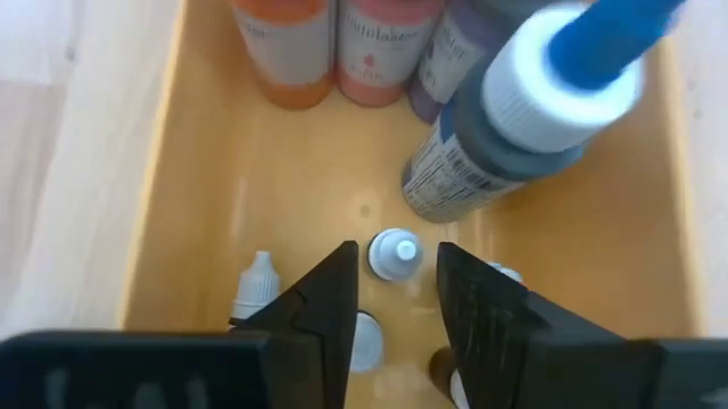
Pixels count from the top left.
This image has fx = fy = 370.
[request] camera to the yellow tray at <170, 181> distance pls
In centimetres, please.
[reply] 11.5
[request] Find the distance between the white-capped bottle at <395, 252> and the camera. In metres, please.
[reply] 0.114
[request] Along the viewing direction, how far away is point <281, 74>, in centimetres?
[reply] 14.0
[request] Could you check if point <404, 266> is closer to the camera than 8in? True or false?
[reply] true
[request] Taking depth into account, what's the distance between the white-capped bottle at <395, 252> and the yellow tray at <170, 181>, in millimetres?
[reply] 74
